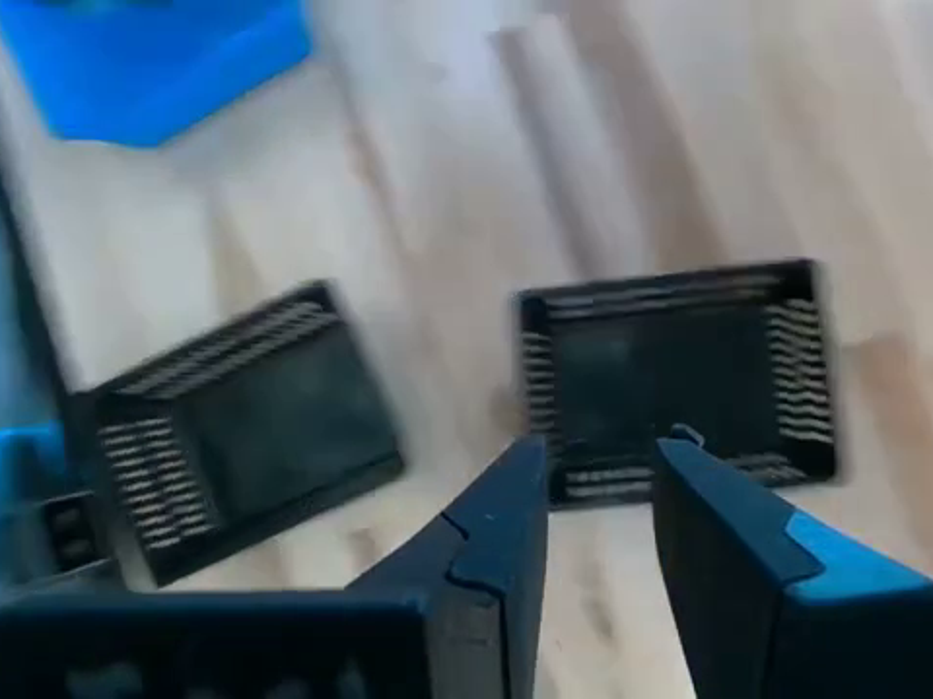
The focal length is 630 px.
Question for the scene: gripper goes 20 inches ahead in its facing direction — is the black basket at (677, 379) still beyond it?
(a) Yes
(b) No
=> (b) No
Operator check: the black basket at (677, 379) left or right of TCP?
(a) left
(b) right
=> (b) right
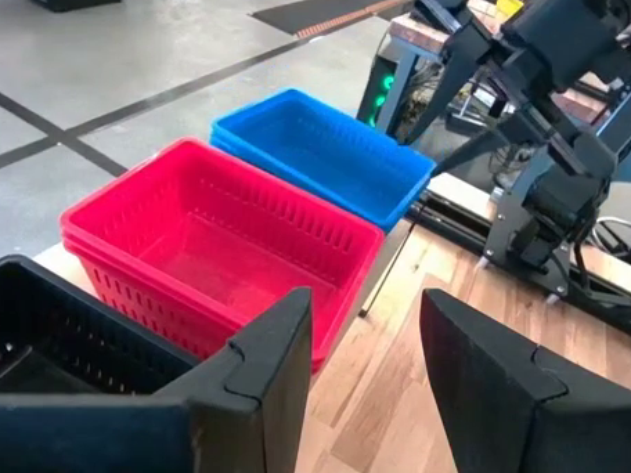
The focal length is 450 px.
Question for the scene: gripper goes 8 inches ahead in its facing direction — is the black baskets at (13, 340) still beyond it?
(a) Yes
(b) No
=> (b) No
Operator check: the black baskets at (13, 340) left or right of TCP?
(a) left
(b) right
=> (a) left
